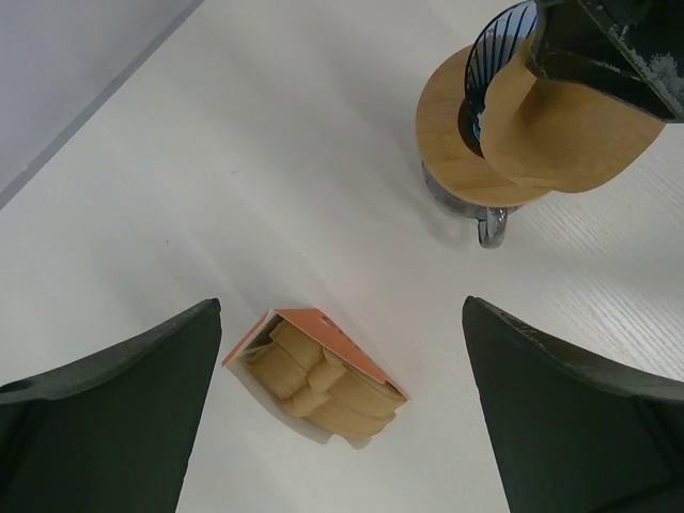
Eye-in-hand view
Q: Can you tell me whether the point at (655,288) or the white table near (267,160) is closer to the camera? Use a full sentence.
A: In this photo, of the point at (655,288) and the white table near (267,160), the one closer to the camera is the point at (655,288).
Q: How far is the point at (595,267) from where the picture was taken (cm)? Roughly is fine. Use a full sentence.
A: The point at (595,267) is at a depth of 37 centimeters.
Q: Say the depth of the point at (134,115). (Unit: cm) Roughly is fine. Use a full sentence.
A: The distance between the lens and the point at (134,115) is 47 centimeters.
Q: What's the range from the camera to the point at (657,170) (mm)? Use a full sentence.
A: From where the picture was taken, the point at (657,170) is about 363 millimeters away.
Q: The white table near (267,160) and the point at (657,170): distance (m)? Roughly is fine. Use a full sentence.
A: Measured point to point, the white table near (267,160) and the point at (657,170) are 0.36 meters apart.
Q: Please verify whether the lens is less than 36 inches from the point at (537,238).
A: Yes
